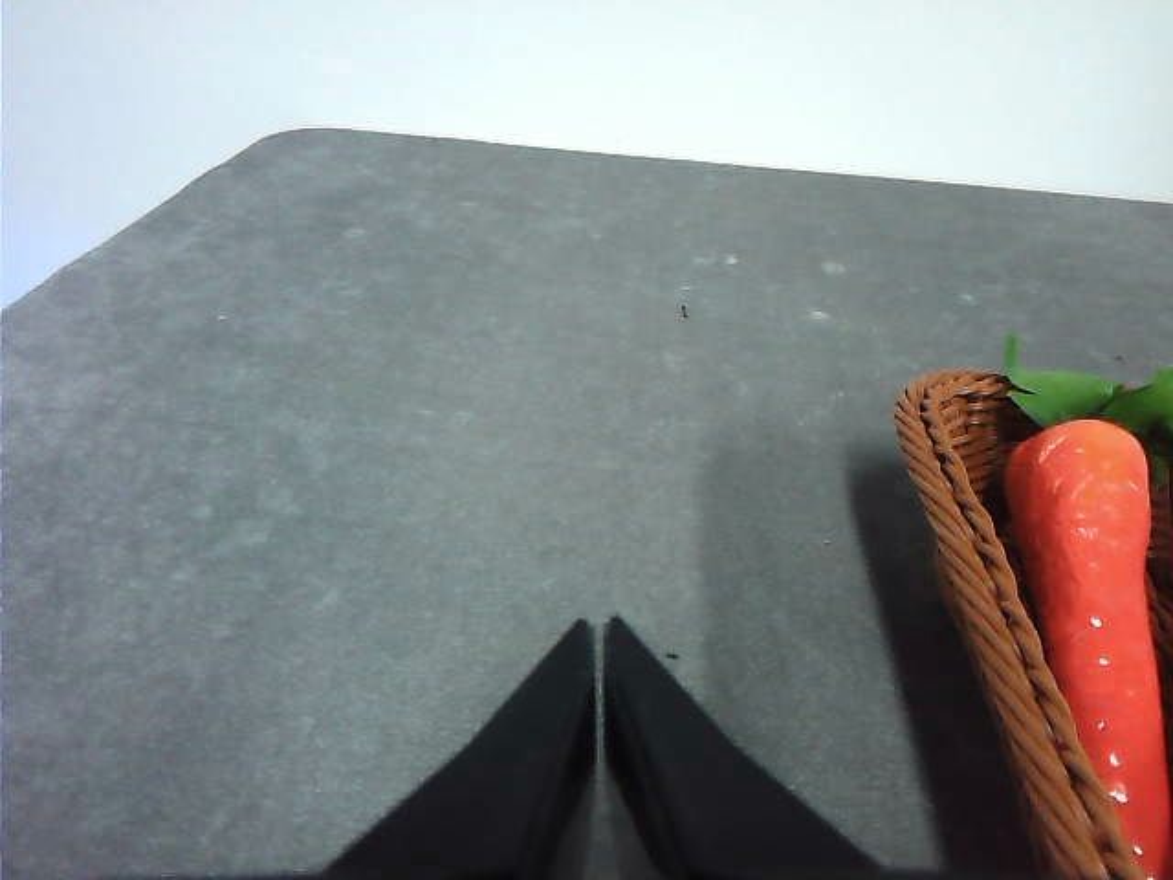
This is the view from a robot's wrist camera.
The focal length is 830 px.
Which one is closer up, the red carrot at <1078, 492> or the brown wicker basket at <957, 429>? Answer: red carrot
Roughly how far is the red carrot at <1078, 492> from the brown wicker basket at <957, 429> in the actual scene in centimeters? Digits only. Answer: 5.3
